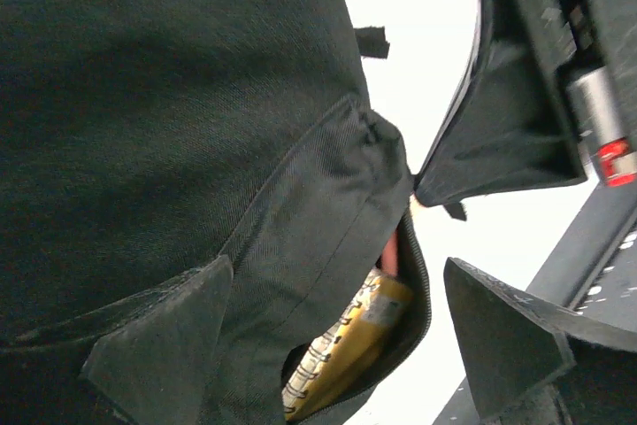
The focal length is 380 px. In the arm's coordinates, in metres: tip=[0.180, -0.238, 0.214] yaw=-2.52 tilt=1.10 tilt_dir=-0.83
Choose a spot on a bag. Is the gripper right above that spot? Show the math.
Bag: at (186, 177)
Going straight down, the gripper lands at: (359, 274)
Error right in the image ≈ -0.070 m
Error up in the image ≈ 0.041 m
Image right, in the arm's axes = (cos(yaw), sin(yaw)) = (cos(-2.52), sin(-2.52)) = (-0.813, -0.582)
Image up, in the arm's axes = (-sin(yaw), cos(yaw)) = (0.582, -0.813)
Move = error right * image right + error up * image up = -0.070 * (-0.813, -0.582) + 0.041 * (0.582, -0.813) = (0.081, 0.007) m
Goal = tip + move = (0.180, -0.238) + (0.081, 0.007) = (0.261, -0.231) m
Distance to move = sqrt(0.081^2 + 0.007^2) = 0.081 m
Lined up (within 0.02 m)? 0.081 >= 0.02, so no
